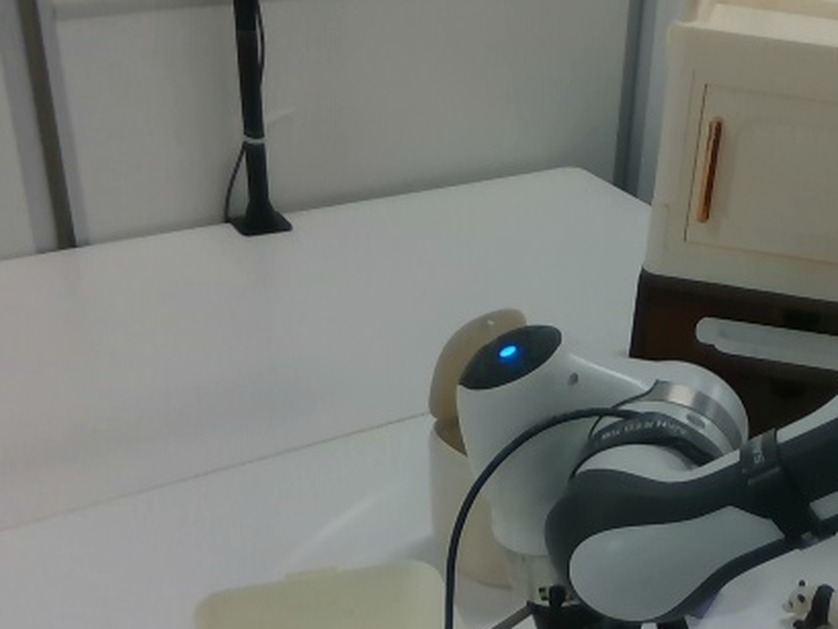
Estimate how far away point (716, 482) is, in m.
0.655
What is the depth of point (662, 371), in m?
0.759
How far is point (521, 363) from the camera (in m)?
0.741
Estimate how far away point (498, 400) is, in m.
0.741
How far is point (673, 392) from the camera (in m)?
0.744
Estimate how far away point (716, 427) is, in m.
0.738
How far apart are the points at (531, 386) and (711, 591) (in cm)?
16.2
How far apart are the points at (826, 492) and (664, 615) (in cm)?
12.2
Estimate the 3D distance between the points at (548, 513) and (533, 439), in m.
0.059
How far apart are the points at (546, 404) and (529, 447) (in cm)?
2.9
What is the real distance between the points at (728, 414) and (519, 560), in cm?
17.2
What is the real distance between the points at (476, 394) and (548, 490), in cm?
7.6
